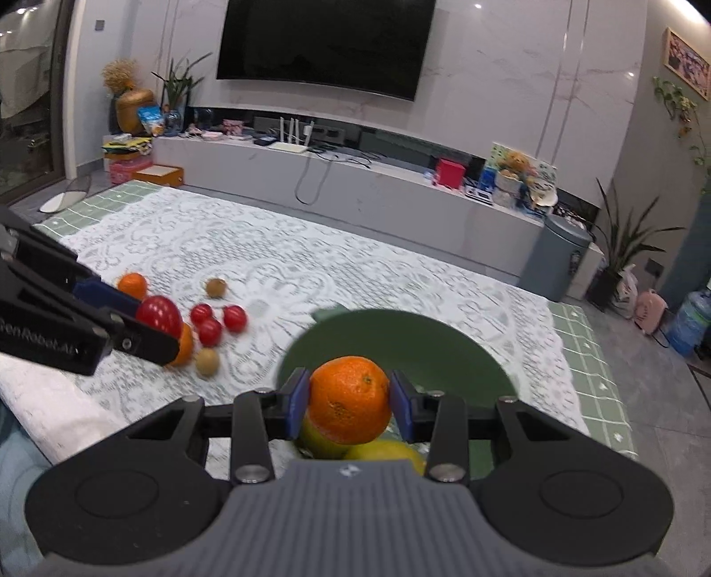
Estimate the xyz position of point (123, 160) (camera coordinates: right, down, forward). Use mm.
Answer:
(-1519, -930, 1715)

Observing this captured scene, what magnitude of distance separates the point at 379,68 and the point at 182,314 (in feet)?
5.274

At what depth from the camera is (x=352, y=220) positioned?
1.706 metres

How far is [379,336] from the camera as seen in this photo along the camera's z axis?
1.050 ft

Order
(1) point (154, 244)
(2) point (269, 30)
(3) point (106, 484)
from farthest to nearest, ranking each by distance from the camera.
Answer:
(2) point (269, 30) → (1) point (154, 244) → (3) point (106, 484)

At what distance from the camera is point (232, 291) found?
1.411 feet

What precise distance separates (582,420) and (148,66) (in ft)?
9.567

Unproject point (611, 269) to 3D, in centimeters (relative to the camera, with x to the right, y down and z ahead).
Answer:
(147.1, -16.5, 144.6)

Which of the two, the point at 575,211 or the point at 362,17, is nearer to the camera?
the point at 362,17

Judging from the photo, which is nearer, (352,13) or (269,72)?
(352,13)

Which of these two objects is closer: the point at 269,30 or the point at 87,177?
the point at 87,177

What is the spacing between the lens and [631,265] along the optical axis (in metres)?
1.418

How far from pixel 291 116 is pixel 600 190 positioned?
1846mm

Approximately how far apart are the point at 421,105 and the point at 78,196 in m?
1.764

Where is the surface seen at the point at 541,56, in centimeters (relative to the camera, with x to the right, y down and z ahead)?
(100.0, -126.6, 116.9)

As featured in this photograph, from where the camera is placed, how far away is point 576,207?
153.8 cm

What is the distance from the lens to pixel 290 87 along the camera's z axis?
1.632m

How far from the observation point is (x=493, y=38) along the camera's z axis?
1203mm

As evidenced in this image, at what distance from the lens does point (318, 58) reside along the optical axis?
1.433 meters

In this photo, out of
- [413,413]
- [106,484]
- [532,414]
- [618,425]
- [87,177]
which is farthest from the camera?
[87,177]

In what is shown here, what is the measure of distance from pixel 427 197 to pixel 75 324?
63.17 inches

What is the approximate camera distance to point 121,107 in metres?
1.644

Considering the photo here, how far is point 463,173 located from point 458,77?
1.765ft
